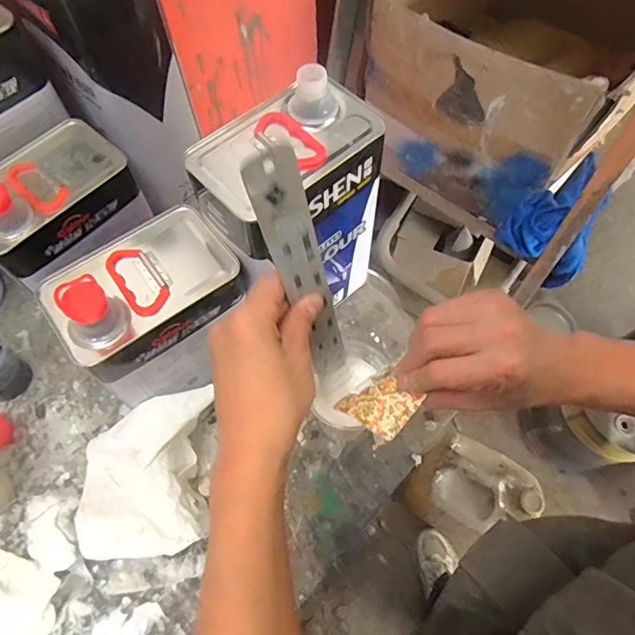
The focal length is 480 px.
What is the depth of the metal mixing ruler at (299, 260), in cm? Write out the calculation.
Opposite edges: (263, 148), (335, 370)
Actual size ≈ 16.6 cm
Size in the image = sqrt((335 - 263)^2 + (370 - 148)^2) = 233 px
Distance = focal length * actual size / size in the image = 480 * 16.6 / 233 = 34.2 cm
